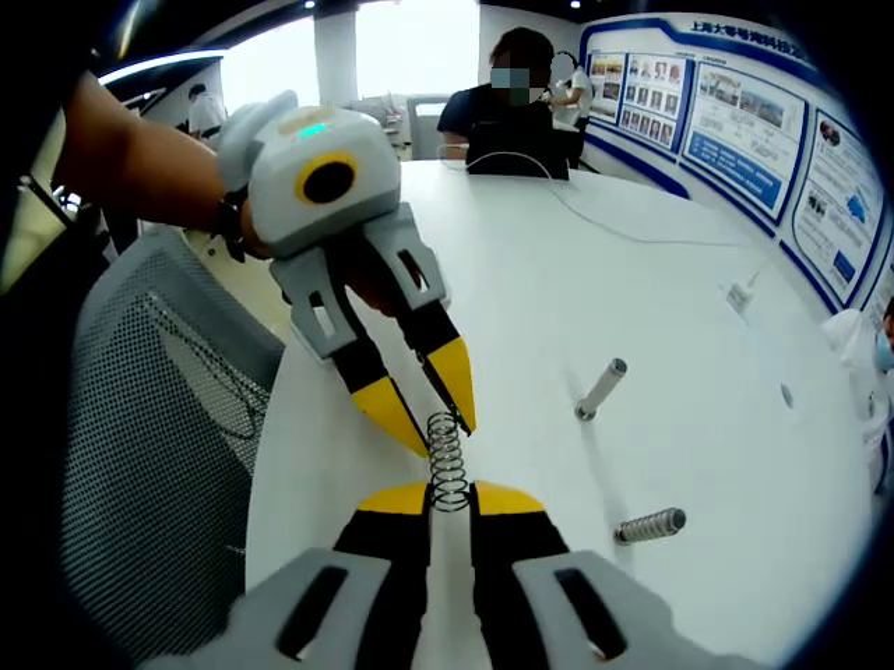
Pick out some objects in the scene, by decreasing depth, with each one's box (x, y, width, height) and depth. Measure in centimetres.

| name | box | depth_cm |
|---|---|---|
| gray mesh chair | [406, 95, 42, 66] | 109.3 |
| black laptop | [467, 121, 102, 59] | 48.6 |

